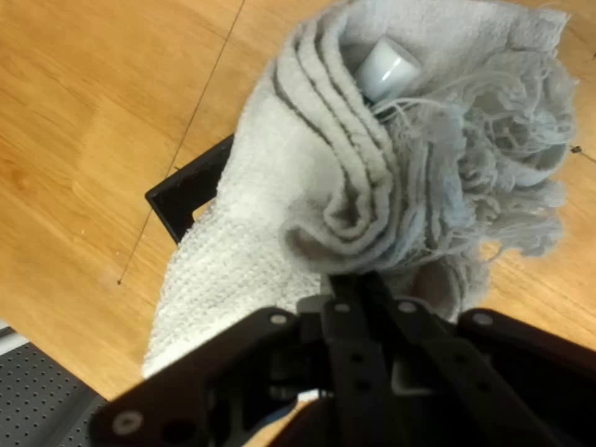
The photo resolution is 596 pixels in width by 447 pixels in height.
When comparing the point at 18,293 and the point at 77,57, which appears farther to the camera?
the point at 18,293

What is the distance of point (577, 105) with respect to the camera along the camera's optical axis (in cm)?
28.3

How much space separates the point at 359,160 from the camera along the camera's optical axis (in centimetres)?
14.3

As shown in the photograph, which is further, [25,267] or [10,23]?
[25,267]

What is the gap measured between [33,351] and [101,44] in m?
1.015

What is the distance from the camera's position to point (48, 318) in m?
0.472

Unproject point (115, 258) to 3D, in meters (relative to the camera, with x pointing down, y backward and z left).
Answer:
(0.033, -0.420, 0.173)

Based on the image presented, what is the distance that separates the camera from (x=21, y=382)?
1.021 metres

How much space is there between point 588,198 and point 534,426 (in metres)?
0.266

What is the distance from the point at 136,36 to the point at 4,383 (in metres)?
0.996

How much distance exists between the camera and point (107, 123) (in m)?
0.373

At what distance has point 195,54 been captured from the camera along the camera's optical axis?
33.3 cm

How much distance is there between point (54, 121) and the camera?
386mm

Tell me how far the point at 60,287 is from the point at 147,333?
0.105 metres

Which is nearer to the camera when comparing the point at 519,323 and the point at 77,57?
the point at 519,323

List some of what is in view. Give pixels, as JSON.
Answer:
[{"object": "marker", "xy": [387, 70]}, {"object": "rolled cloth", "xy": [263, 174]}]

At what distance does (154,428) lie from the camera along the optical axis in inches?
3.23

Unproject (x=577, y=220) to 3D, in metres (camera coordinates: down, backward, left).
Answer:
(-0.002, -0.304, -0.177)
